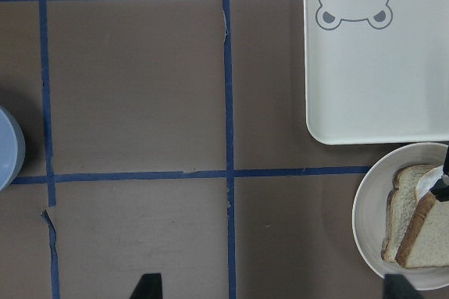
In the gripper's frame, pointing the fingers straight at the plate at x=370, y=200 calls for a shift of 16.3 centimetres right and 4.6 centimetres down.
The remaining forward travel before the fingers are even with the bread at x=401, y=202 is 32.6 centimetres.
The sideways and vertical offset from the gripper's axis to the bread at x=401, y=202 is 20.1 centimetres right and 4.6 centimetres down.
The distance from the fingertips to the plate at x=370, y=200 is 37.8 centimetres.
